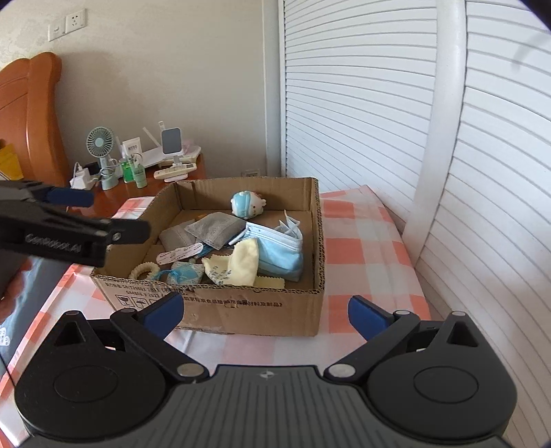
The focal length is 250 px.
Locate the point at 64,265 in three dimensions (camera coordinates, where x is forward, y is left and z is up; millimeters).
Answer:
(589, 610, -91)

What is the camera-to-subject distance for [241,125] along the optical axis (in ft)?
3.182

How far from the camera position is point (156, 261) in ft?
1.060

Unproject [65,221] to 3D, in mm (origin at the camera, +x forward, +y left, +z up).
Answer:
(120, 123, 8)

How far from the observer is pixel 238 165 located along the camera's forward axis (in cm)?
107.3

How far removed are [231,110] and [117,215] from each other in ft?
2.134

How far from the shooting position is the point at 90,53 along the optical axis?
588mm

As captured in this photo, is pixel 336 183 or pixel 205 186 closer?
pixel 205 186

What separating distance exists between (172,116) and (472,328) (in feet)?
3.389

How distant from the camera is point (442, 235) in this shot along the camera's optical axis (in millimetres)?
316

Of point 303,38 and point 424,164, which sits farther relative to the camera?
point 303,38

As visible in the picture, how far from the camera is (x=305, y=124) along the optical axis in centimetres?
78.3

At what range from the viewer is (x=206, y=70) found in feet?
2.620

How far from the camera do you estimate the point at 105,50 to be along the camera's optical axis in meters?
0.610

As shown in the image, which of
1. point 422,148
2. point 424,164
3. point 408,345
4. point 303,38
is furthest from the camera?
point 303,38

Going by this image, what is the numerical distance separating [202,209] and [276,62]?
0.737 meters

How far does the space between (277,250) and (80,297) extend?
0.306 metres

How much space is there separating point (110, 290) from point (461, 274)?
1.478ft

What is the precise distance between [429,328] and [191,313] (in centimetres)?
22.4

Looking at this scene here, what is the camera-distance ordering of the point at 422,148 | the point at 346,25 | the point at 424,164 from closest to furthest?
the point at 424,164 → the point at 422,148 → the point at 346,25

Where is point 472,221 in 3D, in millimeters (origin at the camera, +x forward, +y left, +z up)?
(255, -265, 18)

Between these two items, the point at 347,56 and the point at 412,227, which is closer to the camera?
the point at 412,227

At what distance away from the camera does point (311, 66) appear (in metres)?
0.632
